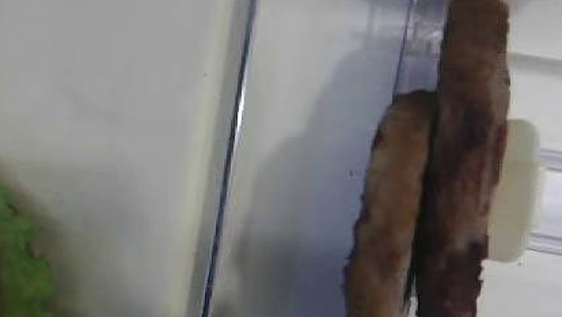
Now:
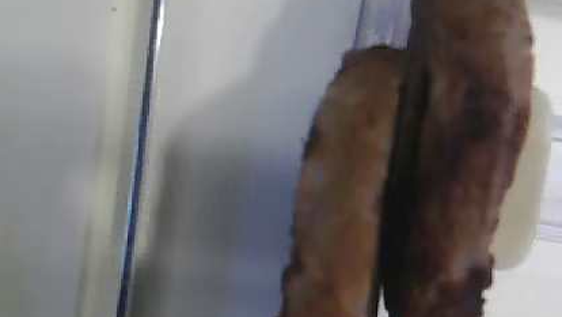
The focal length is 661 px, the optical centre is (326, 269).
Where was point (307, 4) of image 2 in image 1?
[356, 68]
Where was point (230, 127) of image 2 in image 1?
[292, 165]
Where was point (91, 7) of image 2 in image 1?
[187, 73]
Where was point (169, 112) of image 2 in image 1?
[244, 154]
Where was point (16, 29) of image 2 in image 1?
[128, 91]
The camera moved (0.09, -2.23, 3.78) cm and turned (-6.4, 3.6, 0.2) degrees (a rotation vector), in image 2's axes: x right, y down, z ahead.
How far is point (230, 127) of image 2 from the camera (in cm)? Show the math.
Match in image 1: (292, 165)
Lens distortion: small
Corrected for the turn = (292, 165) rotated by (6.4, -3.6, -0.2) degrees = (248, 87)
Shift in y = 87 − 127 = -40 px
Pixels from centre = 87 − 269 = -182 px
Depth = (focal length × move down − pixels from centre × move ahead) / shift = (661 × (-2.23) − (-182) × 3.78) / (-40) = (-1474.03 − (-687.96)) / (-40) = -786.07 / (-40) = 19.7 cm
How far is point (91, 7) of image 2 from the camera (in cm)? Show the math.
Match in image 1: (187, 73)
Lens distortion: small
Corrected for the turn = (187, 73) rotated by (6.4, -3.6, -0.2) degrees = (135, -14)
Shift in x = 135 − 91 = 44 px
Pixels from centre = 135 − 326 = -191 px
Depth = (focal length × move right − pixels from centre × move ahead) / shift = (661 × 0.09 − (-191) × 3.78) / 44 = (59.49 − (-721.98)) / 44 = 781.47 / 44 = 17.8 cm
